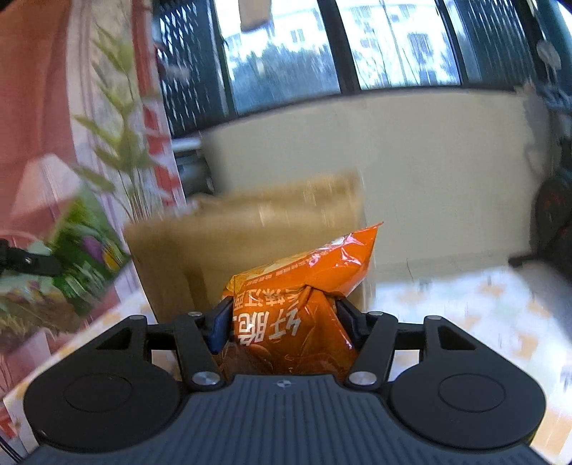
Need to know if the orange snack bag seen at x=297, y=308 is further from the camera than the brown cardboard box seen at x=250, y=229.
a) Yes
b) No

b)

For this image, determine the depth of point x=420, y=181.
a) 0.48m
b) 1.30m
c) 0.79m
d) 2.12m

b)

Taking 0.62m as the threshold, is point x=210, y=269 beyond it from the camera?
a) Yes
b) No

b)

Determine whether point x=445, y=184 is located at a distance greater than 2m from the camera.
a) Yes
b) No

b)

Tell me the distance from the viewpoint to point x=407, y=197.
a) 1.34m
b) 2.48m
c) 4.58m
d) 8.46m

a)

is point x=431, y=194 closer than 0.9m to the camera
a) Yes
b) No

b)

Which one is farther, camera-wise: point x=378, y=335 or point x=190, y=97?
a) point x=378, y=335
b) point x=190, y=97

b)

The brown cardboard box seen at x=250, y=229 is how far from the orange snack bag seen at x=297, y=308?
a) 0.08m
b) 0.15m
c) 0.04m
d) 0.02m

b)

